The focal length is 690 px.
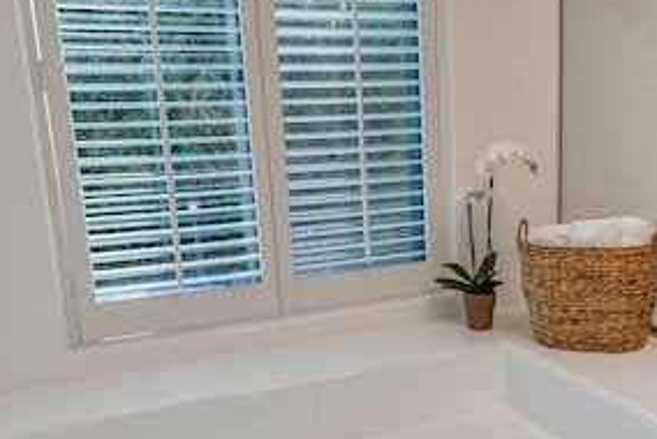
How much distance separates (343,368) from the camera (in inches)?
71.6

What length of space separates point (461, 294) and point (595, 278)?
20.2 inches

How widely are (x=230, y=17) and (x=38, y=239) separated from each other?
0.75m

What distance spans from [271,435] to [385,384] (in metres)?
0.32

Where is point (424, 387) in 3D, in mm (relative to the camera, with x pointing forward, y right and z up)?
(1857, 270, -465)

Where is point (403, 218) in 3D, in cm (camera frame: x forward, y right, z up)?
(217, 25, 0)

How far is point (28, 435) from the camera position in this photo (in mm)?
1580

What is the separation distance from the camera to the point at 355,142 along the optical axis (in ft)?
6.84

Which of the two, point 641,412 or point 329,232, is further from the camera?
point 329,232

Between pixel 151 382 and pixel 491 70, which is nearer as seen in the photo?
pixel 151 382

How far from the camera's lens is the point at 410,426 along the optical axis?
72.5 inches

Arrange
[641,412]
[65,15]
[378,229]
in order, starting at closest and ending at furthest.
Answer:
[641,412], [65,15], [378,229]

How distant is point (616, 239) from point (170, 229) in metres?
1.20

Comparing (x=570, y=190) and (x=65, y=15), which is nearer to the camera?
(x=65, y=15)

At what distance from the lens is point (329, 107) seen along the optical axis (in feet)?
6.71

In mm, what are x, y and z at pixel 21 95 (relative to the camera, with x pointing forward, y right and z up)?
(1784, -712, 285)

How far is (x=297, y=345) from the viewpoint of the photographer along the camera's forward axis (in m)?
2.03

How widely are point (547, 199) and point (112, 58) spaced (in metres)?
1.38

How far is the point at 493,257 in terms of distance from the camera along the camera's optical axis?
2.03 metres

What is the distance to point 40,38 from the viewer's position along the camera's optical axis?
180 centimetres

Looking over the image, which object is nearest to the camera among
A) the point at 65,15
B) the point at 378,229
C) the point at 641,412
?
the point at 641,412

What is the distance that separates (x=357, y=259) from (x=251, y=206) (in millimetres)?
367

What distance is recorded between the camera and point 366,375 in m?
1.80
